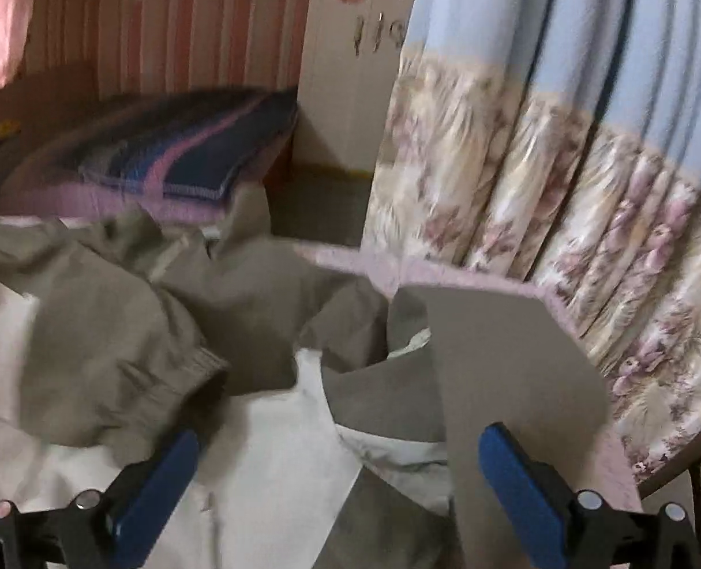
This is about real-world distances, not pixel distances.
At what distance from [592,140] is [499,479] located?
427mm

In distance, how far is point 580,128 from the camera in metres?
0.317

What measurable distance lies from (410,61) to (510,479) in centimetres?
42.7

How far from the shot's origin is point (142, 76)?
2.493m

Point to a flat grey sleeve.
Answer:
(510, 371)

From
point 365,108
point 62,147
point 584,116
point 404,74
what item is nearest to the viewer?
point 584,116

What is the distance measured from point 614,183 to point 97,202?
1550mm

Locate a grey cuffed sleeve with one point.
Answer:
(117,360)

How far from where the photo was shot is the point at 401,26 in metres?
1.850

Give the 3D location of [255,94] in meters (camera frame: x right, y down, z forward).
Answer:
(-0.678, -1.421, 2.293)

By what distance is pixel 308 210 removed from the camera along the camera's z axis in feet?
6.736

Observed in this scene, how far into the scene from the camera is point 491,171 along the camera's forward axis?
1.191 ft

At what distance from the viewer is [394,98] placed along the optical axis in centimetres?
39.5

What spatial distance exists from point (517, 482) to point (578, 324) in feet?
1.593

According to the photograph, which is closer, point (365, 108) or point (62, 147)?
point (62, 147)

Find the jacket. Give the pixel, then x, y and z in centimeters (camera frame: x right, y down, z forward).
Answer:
(245, 482), at (-6.1, 11.5, 17.7)

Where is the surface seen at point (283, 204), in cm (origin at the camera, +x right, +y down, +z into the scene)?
(-39.4, -48.4, 206.4)

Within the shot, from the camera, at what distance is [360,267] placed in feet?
1.296

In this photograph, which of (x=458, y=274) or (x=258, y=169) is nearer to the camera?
(x=458, y=274)

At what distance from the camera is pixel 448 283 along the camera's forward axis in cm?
39.0
